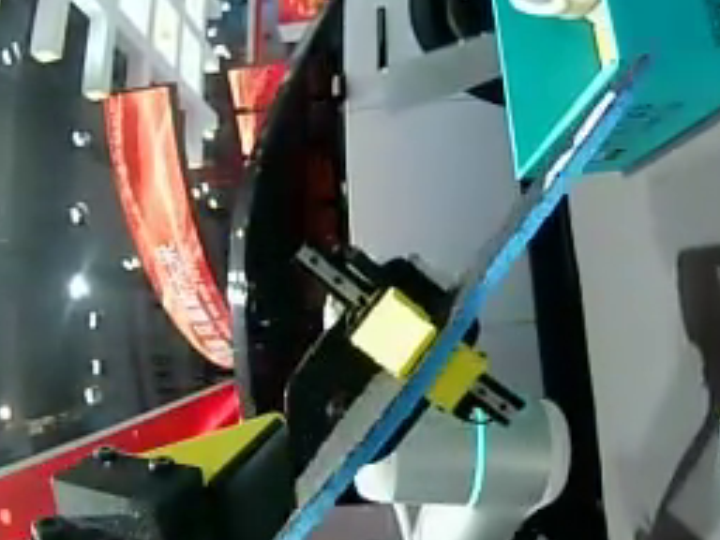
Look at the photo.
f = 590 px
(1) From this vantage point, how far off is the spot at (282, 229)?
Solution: 9.1 ft
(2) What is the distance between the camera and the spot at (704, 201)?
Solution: 1.6 ft
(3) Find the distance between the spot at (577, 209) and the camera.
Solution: 3.0 ft
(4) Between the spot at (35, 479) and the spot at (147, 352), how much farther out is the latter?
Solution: 5.2 ft
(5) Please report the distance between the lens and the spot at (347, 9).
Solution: 9.1 ft
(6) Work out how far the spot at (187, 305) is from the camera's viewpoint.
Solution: 19.9 ft
